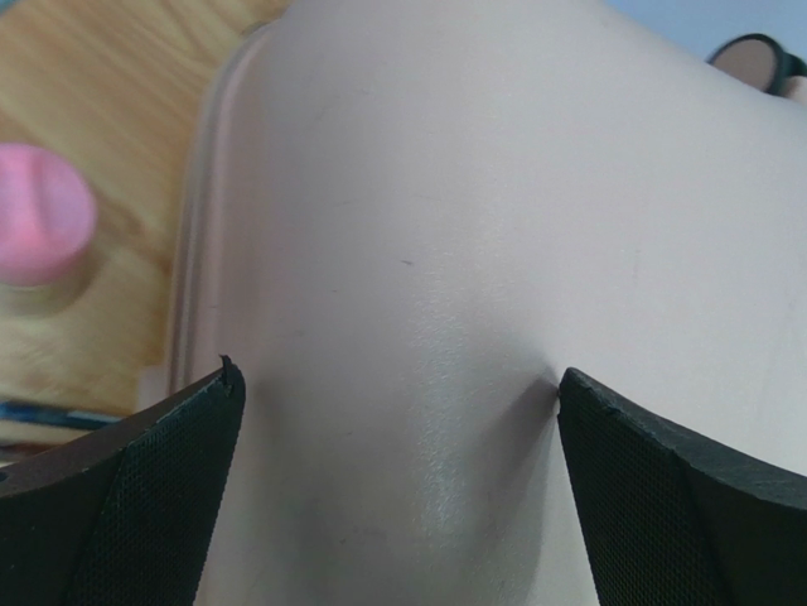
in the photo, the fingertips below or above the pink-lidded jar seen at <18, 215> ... below
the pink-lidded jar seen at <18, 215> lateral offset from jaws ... left 11.3 cm
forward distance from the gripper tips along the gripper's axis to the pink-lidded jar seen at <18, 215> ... 4.1 cm
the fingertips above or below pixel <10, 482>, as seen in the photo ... above
